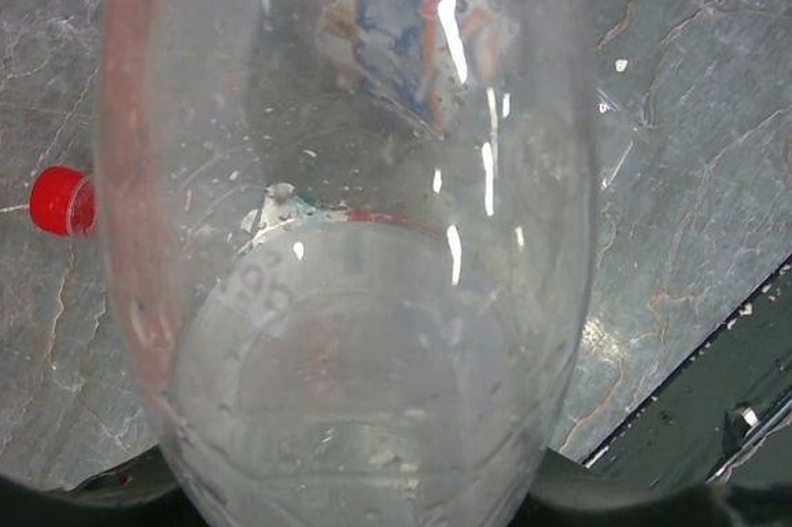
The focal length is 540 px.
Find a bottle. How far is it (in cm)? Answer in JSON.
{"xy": [347, 181], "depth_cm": 27.1}
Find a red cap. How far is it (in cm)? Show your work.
Location: (61, 198)
Edges: (62, 166), (62, 235)
Apparent size = 235 - 166 = 69 px
Real size ≈ 3.1 cm
Depth = focal length · real size / apparent size = 540 · 3.1 / 69 = 24.3 cm
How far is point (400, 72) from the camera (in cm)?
27.2
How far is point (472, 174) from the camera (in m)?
0.294
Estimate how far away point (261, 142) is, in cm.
26.8
